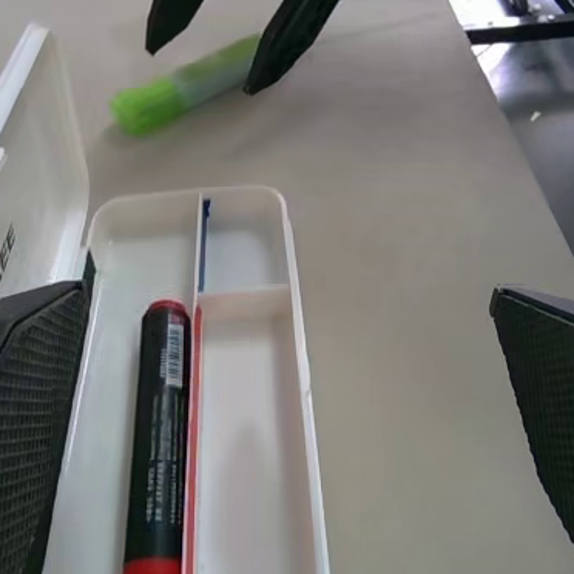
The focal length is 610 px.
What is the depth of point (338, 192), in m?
0.286
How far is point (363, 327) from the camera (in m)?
0.232
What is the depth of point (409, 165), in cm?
29.6
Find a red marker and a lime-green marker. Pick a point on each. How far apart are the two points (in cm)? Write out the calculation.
Red marker: pixel (151, 562), depth ≈ 16.7 cm
Lime-green marker: pixel (142, 110), depth ≈ 32.4 cm
Gap across the image ≈ 16.7 cm
Depth gap = 32.4 - 16.7 = 15.7 cm
Total distance = √(gap across the image² + depth gap²) = √(16.7² + 15.7²) = 22.9 cm
